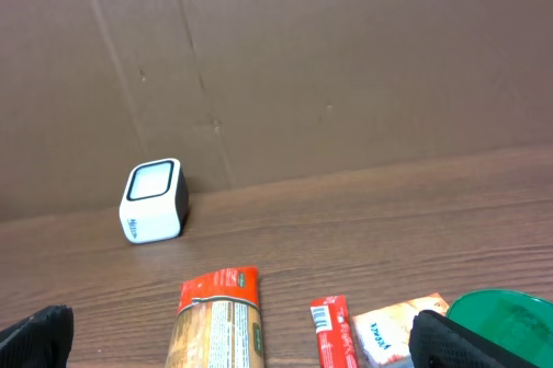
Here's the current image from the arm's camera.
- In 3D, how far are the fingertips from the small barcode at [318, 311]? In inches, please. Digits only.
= 10.0
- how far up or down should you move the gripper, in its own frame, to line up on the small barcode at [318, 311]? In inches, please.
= down: 6.4
